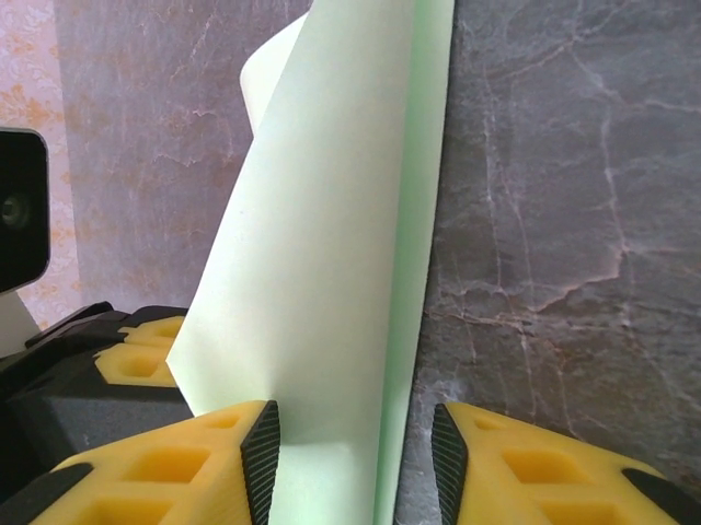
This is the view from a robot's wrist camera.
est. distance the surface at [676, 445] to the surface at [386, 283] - 5.7 cm.
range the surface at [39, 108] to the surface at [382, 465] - 57.0 cm.
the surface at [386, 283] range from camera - 9.5 cm.
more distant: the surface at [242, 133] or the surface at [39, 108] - The surface at [39, 108].
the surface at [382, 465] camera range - 11.0 cm.
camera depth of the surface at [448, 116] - 9.0 cm.
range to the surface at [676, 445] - 6.5 cm.
